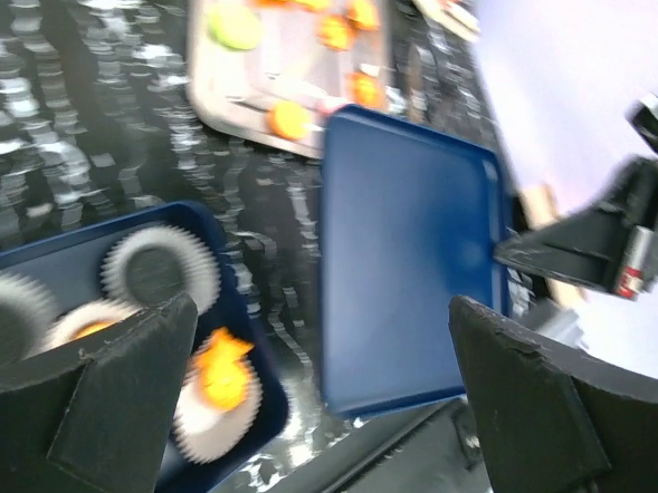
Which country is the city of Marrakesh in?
Morocco
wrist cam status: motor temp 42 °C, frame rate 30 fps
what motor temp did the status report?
The motor temp was reported as 42 °C.
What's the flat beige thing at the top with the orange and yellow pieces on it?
It looks like a light-coloured tray or board holding small orange and yellow items.
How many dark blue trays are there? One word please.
Two
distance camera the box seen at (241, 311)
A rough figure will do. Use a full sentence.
The estimated depth of the box seen at (241, 311) from the camera is 33 cm.
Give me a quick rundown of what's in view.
Two dark blue trays sit on a dark, glossy, marble-patterned surface, one empty and tilted, the other holding round ridged pieces and some orange items. A pale tray with orange and yellow pieces is at the top. Black gripper fingers show at the bottom, and part of a black robotic device is on the right.
